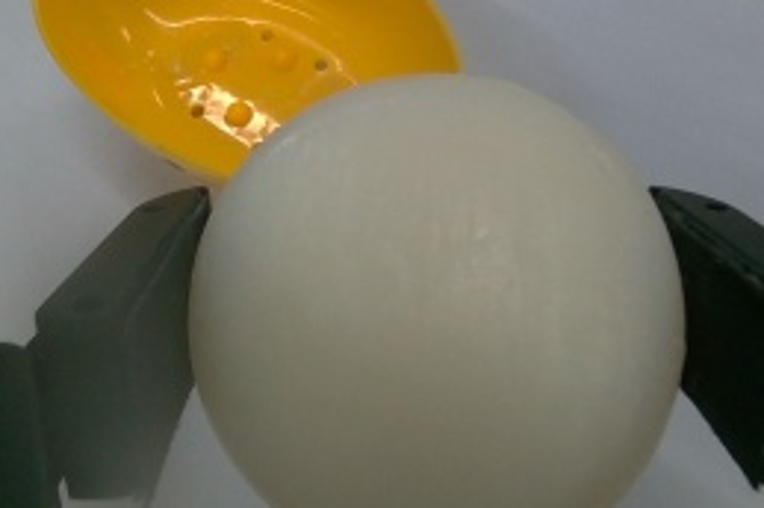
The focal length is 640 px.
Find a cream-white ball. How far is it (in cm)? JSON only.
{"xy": [438, 305], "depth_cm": 7.1}
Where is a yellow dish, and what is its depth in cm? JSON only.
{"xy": [222, 10], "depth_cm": 19.4}
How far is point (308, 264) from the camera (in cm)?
7.4
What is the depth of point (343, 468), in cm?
7.2
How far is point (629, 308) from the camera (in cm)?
7.5
